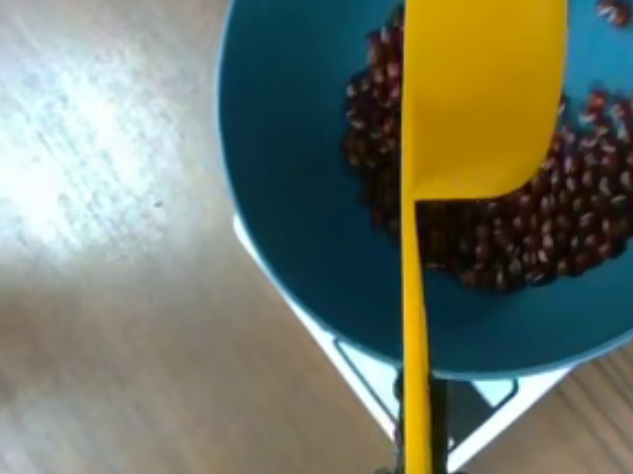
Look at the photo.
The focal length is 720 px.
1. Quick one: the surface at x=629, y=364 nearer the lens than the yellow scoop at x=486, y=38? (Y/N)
N
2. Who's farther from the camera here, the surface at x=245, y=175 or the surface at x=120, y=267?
surface at x=120, y=267
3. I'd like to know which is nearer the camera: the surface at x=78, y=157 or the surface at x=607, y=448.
surface at x=607, y=448
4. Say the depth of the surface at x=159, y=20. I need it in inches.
15.3
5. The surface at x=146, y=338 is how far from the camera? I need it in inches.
15.2
